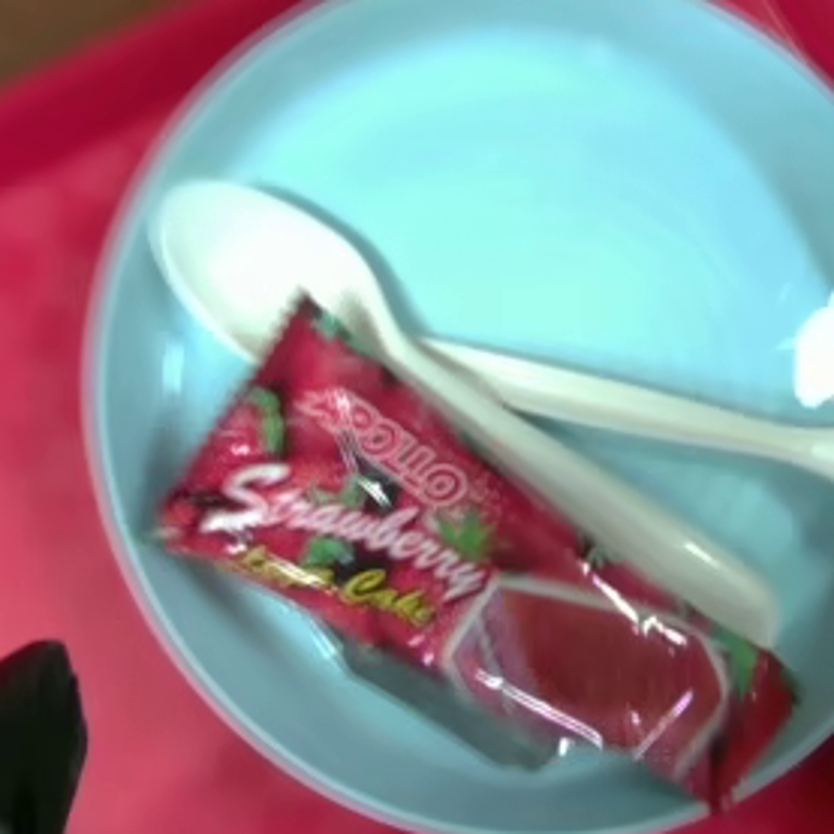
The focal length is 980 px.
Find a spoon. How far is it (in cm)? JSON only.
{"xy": [251, 254], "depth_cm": 20.4}
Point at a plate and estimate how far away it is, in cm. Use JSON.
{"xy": [612, 188], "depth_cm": 23.0}
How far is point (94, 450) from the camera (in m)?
0.19
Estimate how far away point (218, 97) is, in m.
0.20
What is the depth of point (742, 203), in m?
0.23
